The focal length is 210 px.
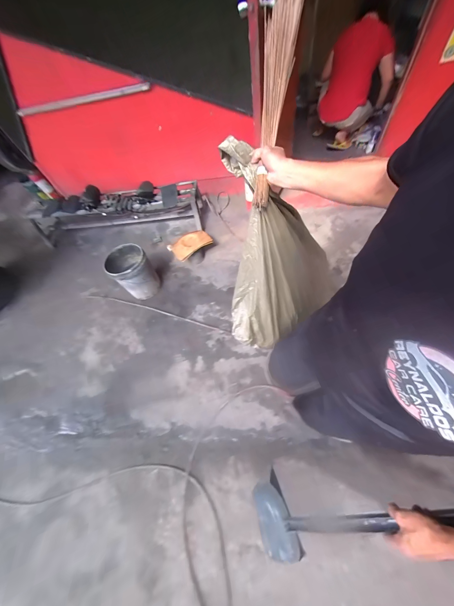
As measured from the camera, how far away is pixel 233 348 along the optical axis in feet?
4.691

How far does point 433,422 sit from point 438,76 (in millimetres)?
2296

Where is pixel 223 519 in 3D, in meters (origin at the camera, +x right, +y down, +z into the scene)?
(-0.016, 1.001, 0.959)

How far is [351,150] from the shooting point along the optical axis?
72.26 inches

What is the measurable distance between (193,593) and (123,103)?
9.873 feet

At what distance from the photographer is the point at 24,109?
1.665 metres

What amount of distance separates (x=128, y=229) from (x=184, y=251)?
2.793 feet

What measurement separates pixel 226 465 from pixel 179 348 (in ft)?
2.378

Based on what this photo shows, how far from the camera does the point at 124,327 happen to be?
1.601 meters

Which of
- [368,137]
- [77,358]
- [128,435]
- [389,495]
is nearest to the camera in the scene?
[389,495]

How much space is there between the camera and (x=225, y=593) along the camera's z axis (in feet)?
2.678

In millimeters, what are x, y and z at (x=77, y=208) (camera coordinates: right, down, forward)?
(-1248, -786, 1737)

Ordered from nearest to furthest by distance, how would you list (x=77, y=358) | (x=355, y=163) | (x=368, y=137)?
1. (x=355, y=163)
2. (x=77, y=358)
3. (x=368, y=137)

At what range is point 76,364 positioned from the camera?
1517 millimetres

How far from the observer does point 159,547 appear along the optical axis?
931 mm

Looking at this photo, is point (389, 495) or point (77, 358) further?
point (77, 358)

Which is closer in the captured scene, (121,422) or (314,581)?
(314,581)

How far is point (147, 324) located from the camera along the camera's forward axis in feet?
5.099

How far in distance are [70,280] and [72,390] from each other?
1.080 metres

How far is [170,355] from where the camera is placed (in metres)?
1.422

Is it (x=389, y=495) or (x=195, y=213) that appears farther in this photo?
(x=195, y=213)

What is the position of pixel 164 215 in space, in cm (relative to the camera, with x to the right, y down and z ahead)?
(-60.7, -84.9, 202.2)

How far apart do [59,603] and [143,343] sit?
1148mm
